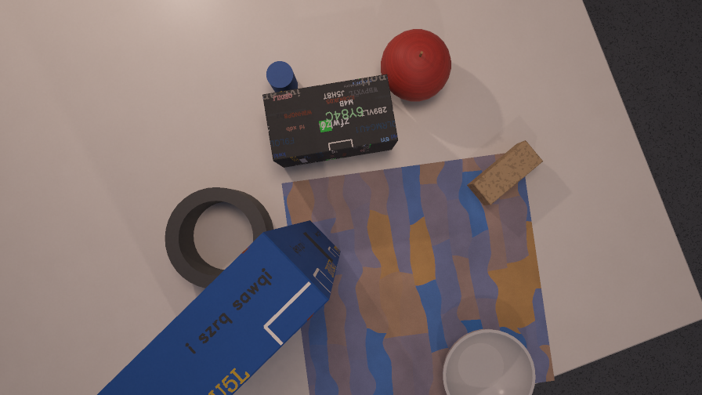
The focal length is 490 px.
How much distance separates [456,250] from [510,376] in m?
0.15

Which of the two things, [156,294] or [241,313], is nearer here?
[241,313]

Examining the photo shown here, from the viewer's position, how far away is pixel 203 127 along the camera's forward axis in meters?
0.55

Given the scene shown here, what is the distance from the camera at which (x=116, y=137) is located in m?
0.55

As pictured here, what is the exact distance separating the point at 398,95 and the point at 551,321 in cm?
30.2

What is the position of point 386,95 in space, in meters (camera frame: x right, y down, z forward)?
(0.034, -0.099, 0.472)

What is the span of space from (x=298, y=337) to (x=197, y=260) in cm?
14.0

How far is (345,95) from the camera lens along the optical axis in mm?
472

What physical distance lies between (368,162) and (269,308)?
12.56 inches

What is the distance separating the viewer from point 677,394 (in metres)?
1.35

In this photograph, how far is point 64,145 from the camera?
54.7cm

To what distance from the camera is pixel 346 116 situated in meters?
0.47

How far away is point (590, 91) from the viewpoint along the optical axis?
0.55 m

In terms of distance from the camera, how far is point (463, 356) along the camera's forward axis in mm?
537

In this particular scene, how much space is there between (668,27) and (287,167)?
53.15 inches

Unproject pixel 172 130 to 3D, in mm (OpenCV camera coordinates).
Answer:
(-200, -75, 548)

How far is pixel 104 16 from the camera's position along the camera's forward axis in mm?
551

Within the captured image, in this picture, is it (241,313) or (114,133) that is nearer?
(241,313)

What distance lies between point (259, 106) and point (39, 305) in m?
0.33

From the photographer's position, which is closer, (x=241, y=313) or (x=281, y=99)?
(x=241, y=313)

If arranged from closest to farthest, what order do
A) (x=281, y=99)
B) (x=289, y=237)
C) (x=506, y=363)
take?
(x=289, y=237) → (x=281, y=99) → (x=506, y=363)

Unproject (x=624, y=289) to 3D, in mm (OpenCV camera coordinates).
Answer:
(305, 102, 544)

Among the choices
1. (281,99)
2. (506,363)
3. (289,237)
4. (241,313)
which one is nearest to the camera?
(241,313)
